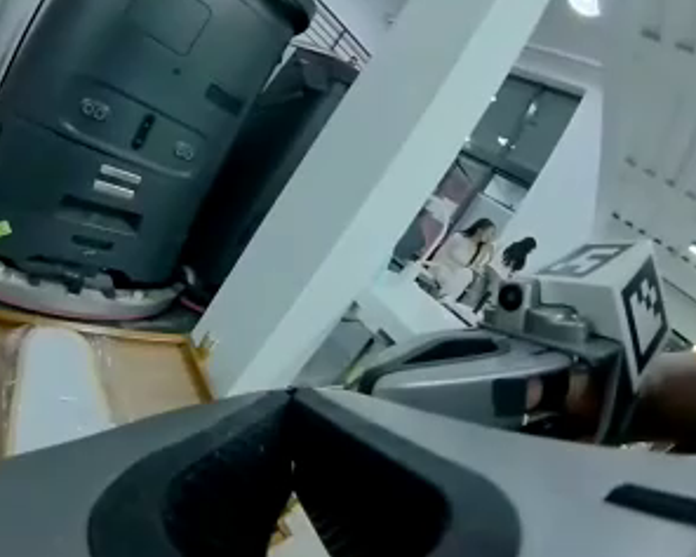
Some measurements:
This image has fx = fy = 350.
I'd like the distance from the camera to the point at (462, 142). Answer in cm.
81.4cm.
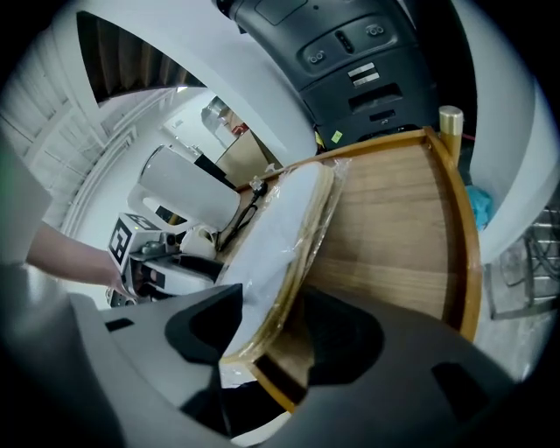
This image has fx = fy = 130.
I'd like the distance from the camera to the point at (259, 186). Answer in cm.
27.6cm.
